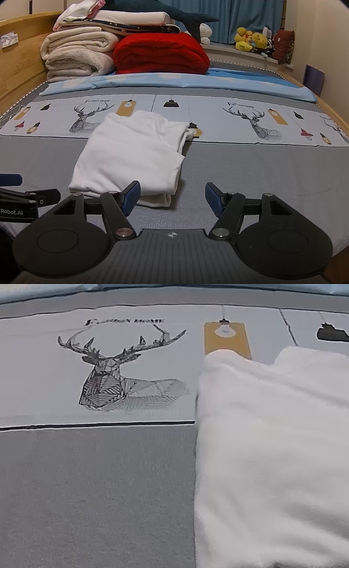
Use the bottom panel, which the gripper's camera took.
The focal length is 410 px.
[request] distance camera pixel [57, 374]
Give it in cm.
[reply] It's about 50.8cm away.
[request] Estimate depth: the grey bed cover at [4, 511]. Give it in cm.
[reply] Somewhere near 33.8cm.
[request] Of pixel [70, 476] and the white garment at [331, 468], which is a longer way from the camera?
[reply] Pixel [70, 476] is further away.
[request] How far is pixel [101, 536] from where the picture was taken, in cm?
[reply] 31.1cm from the camera.
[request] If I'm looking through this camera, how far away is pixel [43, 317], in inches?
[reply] About 26.2in.
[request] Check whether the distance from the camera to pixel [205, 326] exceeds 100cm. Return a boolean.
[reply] false
